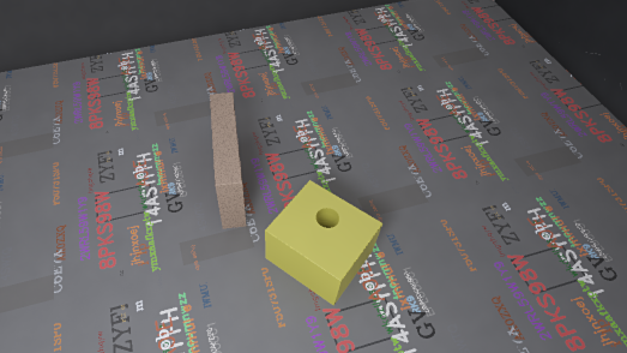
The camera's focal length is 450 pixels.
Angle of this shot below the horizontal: 52 deg
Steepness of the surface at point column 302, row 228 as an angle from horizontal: 0 deg
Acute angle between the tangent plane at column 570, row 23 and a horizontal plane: 90 deg
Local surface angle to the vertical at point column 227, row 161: 90 deg
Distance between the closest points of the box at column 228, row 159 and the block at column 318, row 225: 4.1 centimetres
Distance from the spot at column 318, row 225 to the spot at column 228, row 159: 11.2 centimetres
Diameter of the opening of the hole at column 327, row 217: 2.3 centimetres
